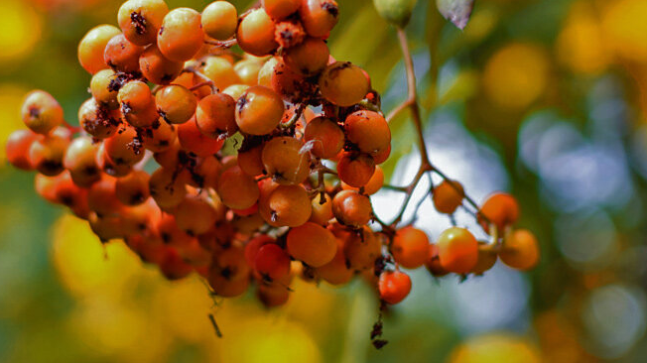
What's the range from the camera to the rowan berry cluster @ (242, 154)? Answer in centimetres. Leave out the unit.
15.6
